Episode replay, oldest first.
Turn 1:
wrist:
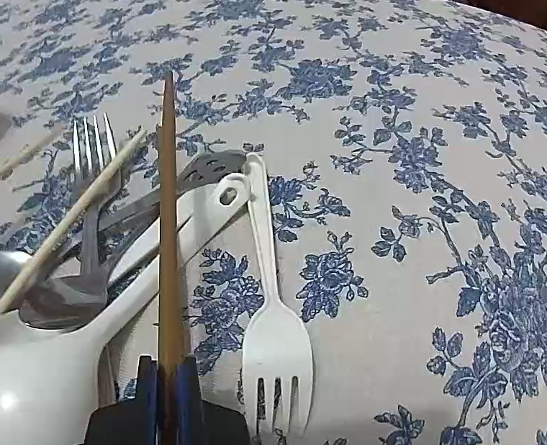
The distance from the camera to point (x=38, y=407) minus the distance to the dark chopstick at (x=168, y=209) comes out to -46 mm.
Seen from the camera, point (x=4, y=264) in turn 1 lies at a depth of 188 mm.
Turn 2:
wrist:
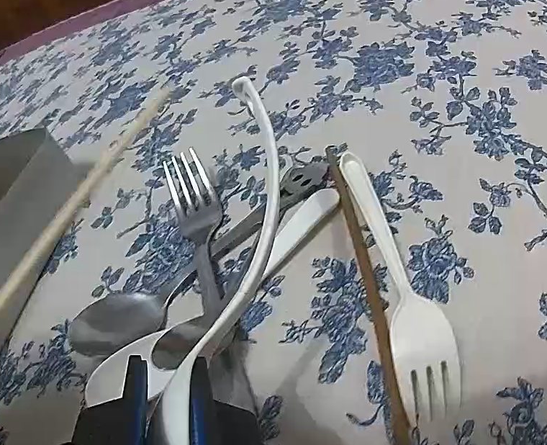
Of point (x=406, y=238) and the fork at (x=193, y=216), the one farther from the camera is the fork at (x=193, y=216).
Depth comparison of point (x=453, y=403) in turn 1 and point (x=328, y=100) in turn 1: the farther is point (x=328, y=100) in turn 1.
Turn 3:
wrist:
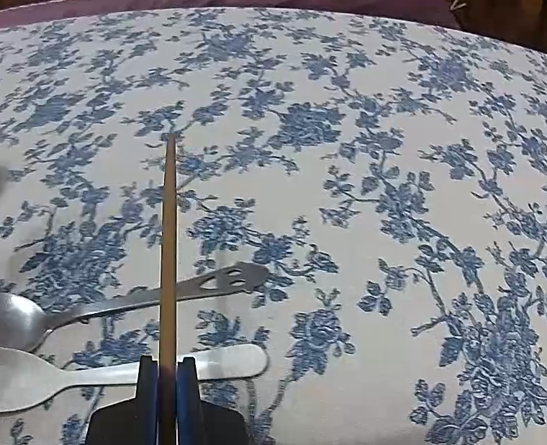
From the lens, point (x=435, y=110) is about 352 mm away.
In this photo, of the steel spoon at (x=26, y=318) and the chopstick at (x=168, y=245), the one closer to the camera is the chopstick.
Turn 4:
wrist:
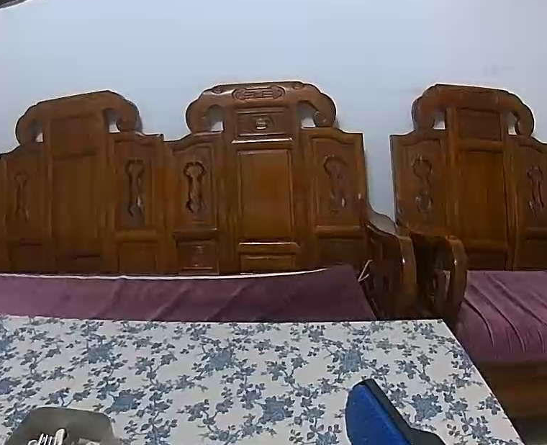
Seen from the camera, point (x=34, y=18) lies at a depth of 1478 mm.
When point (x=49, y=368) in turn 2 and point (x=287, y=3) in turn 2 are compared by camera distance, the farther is point (x=287, y=3) in turn 2.
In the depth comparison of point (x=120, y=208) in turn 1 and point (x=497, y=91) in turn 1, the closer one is point (x=120, y=208) in turn 1.
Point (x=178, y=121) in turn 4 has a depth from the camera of 1563 mm.
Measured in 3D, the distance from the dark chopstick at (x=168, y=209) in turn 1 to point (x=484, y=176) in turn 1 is 190 mm.
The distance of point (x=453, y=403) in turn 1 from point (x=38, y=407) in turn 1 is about 153 mm.
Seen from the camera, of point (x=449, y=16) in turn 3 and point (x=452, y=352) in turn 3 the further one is point (x=449, y=16) in turn 3.
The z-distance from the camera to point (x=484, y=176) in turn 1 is 248 mm.
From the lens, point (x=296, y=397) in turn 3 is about 179 mm away.
